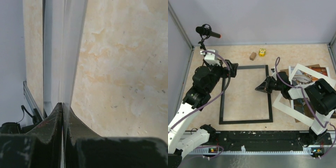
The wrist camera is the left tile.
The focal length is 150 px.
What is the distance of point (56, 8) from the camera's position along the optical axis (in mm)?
291

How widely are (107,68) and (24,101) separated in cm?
63.9

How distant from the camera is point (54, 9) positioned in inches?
11.70

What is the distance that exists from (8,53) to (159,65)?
622 mm

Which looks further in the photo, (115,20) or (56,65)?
(56,65)

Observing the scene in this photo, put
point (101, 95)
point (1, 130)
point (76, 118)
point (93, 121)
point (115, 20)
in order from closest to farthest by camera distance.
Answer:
point (76, 118) < point (115, 20) < point (101, 95) < point (93, 121) < point (1, 130)

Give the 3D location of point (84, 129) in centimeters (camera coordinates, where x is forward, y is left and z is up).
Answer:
(8.4, 0.0, -2.5)

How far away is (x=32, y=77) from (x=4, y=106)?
0.942ft

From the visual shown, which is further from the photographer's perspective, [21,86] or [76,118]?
[21,86]

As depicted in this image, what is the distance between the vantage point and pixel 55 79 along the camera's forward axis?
0.344 m

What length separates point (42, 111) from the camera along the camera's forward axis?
47.7cm

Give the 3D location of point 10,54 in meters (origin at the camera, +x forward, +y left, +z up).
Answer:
(0.615, 0.317, 0.128)

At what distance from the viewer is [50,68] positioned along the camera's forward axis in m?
0.363

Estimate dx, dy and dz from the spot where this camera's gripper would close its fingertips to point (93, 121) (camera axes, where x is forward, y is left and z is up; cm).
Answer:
(8.7, -3.5, -3.6)

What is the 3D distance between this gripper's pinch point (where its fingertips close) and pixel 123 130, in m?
0.082

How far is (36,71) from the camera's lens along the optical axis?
0.476 m

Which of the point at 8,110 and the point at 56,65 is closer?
the point at 56,65

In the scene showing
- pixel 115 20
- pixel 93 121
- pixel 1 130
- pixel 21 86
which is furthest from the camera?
pixel 21 86

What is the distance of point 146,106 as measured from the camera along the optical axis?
151 mm

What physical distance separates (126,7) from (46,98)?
329mm

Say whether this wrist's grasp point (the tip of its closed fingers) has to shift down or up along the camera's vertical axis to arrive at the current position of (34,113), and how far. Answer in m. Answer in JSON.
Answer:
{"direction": "down", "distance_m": 0.089}

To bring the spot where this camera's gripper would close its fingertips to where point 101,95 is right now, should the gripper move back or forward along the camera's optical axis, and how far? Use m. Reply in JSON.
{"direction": "forward", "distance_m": 0.061}

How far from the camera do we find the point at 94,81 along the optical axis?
21.8 cm

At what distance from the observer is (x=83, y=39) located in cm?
22.6

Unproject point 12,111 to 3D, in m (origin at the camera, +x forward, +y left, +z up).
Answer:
(0.744, 0.369, -0.144)

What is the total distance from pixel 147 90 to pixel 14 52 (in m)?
0.611

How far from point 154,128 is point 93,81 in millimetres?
101
